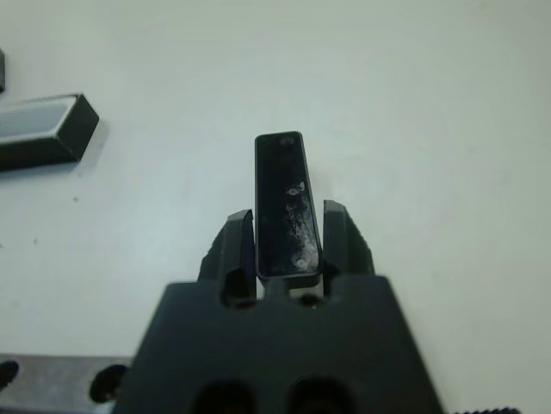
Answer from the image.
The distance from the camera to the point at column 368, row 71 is 22.1cm.
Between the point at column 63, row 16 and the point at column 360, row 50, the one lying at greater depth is the point at column 63, row 16.
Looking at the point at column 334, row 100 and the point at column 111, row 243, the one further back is the point at column 334, row 100.
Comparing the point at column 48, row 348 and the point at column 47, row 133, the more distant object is the point at column 47, row 133.
